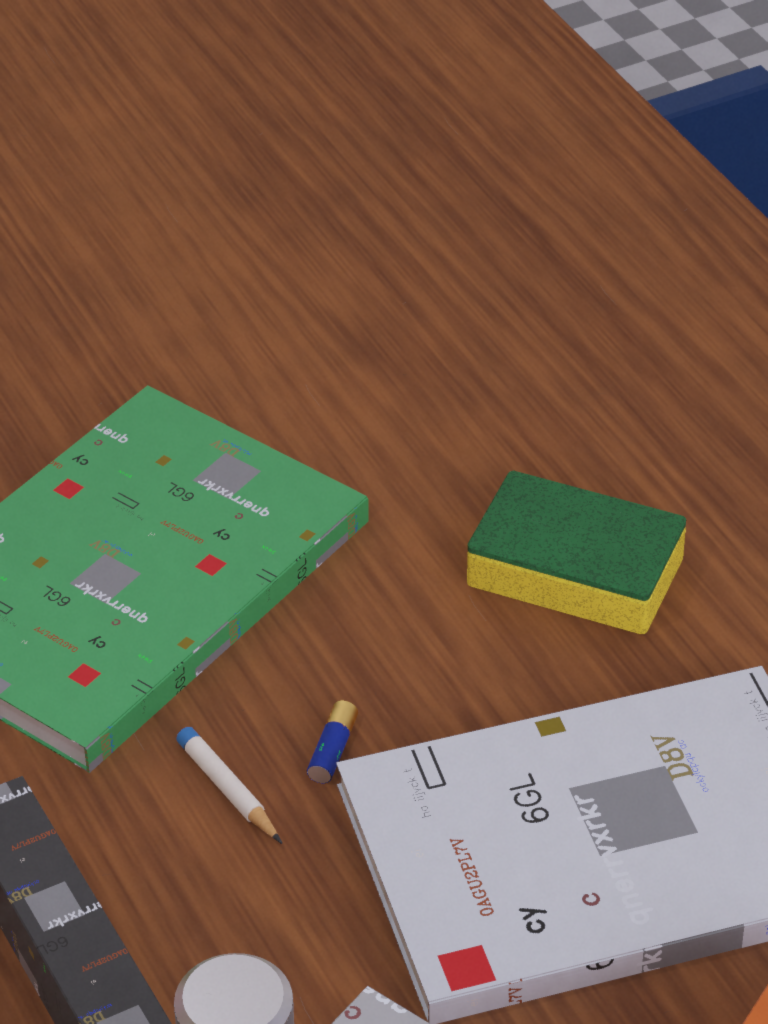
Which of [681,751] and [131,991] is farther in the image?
[681,751]

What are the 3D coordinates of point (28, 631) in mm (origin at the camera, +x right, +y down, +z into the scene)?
(-199, 67, 1608)

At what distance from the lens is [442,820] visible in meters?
1.504

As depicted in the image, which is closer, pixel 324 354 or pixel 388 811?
pixel 388 811

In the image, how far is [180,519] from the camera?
5.494ft

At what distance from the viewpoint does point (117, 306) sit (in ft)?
6.079

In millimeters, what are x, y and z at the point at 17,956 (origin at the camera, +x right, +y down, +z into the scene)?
(-187, 226, 1461)

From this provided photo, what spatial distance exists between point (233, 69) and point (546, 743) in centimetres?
69.9

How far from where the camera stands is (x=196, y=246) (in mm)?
1899

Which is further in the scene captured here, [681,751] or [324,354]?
[324,354]

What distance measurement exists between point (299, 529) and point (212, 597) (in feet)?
0.242

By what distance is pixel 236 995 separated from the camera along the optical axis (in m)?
1.277

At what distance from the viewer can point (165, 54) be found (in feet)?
6.775

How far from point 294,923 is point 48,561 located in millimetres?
291

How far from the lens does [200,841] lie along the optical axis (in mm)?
1519

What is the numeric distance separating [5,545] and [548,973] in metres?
0.433

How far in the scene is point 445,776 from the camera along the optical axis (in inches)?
60.12

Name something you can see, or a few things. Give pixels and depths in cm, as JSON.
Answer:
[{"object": "sponge", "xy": [576, 551], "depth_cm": 163.2}, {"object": "marker", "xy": [225, 780], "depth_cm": 153.7}]
